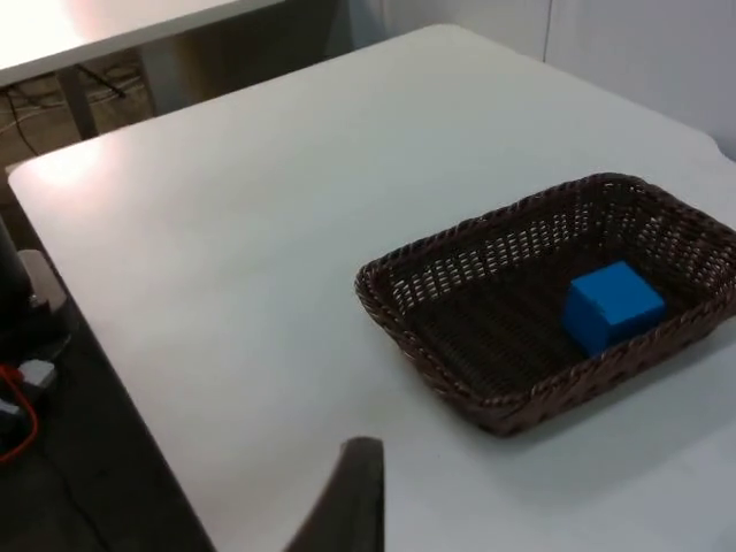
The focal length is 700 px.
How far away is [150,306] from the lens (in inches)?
25.35

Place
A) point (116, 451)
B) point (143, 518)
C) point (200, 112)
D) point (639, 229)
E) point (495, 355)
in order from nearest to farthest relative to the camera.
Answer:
1. point (495, 355)
2. point (639, 229)
3. point (200, 112)
4. point (143, 518)
5. point (116, 451)

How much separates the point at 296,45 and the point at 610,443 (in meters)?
1.148

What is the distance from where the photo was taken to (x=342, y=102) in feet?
3.053

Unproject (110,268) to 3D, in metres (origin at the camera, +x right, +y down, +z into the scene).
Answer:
(-0.250, -0.027, 0.690)

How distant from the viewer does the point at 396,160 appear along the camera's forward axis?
2.675 ft

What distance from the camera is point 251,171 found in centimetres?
81.2

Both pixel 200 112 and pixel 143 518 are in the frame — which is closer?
pixel 200 112

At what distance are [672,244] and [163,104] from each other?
3.369 ft

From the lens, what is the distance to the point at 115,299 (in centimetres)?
65.4

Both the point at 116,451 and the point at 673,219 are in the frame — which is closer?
the point at 673,219

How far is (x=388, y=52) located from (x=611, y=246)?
1.752 ft

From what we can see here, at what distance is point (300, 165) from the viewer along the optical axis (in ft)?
2.682

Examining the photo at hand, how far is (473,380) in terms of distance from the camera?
54.7 cm

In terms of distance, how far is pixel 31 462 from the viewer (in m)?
1.513

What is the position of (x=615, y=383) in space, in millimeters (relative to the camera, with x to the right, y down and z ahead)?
(187, 66, 530)

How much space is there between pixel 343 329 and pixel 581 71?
0.549 m

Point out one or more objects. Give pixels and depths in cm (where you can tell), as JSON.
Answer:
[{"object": "basket", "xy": [454, 373]}, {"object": "block", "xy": [612, 304], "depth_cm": 52.4}]
